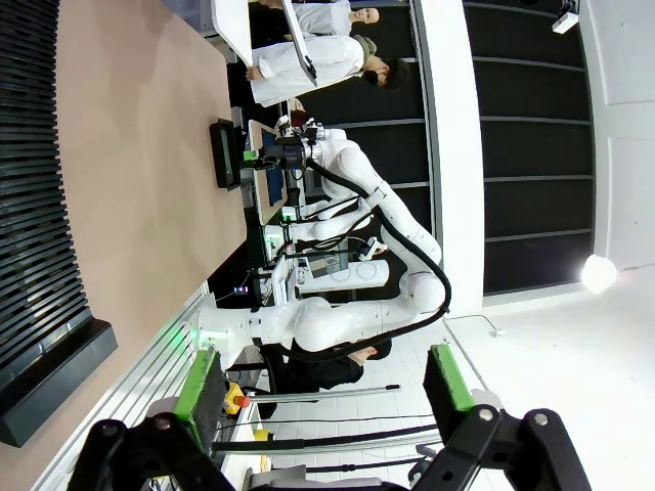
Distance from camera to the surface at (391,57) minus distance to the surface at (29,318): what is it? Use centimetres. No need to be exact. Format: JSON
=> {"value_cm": 425}
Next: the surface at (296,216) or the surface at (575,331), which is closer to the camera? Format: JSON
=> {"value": "surface at (296,216)"}
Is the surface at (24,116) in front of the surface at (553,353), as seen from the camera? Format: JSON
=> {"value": true}
